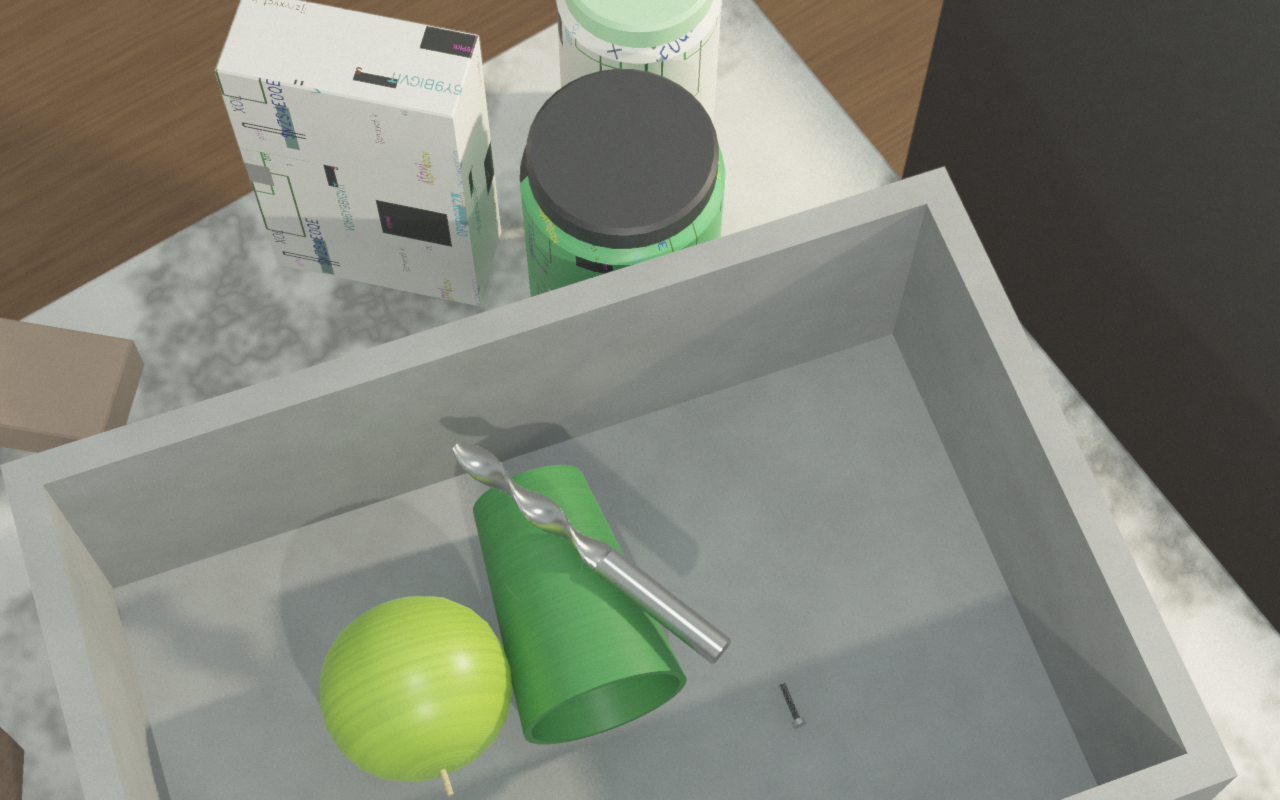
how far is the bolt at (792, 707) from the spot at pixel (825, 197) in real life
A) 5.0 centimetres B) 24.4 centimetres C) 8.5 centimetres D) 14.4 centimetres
B
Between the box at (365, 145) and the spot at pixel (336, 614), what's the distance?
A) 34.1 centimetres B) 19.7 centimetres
B
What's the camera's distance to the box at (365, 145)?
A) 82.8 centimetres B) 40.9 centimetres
A
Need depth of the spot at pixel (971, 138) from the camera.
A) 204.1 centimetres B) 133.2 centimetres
B
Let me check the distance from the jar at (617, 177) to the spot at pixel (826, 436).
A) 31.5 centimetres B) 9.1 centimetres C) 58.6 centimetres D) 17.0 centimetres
D
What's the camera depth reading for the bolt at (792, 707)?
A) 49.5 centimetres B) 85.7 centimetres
B
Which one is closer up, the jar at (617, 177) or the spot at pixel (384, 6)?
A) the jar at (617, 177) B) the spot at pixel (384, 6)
A
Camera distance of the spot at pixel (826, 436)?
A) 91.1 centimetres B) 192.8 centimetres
A
